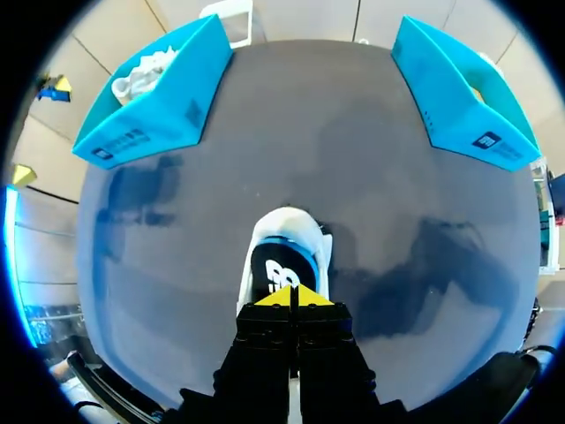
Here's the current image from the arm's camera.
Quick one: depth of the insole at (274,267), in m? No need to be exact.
0.14 metres
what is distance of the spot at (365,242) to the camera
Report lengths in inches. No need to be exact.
9 inches
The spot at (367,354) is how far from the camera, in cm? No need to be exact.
20 centimetres
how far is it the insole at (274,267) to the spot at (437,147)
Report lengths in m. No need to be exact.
0.34 metres
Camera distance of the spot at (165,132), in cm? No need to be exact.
22 centimetres
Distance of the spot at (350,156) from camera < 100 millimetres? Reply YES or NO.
NO
